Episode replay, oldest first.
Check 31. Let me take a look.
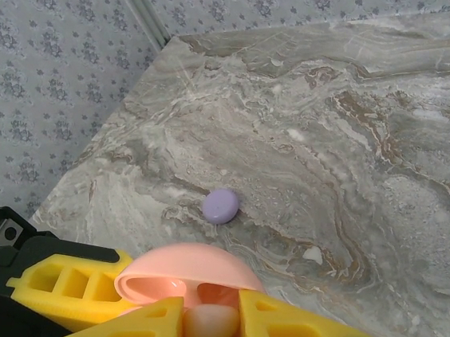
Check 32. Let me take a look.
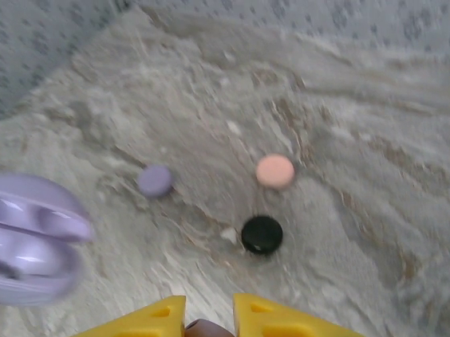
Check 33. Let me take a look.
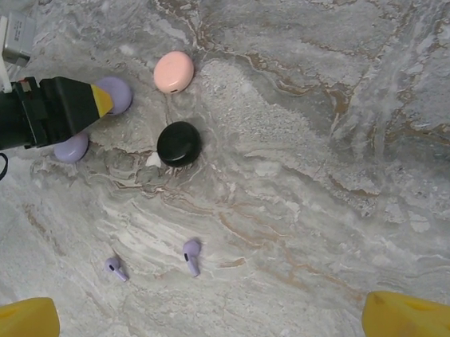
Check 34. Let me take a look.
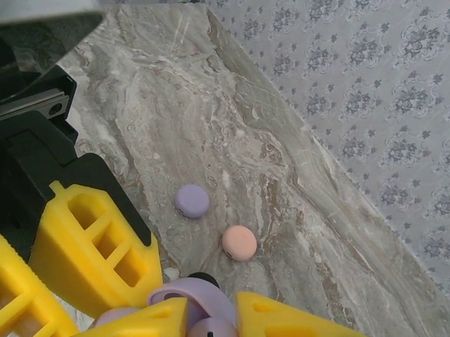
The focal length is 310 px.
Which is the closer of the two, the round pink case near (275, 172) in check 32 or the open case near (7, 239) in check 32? open case
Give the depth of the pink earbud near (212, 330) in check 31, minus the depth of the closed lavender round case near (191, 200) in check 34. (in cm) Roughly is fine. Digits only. -35
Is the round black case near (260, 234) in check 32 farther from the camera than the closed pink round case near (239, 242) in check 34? no
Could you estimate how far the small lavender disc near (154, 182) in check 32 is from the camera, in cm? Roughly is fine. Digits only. 43
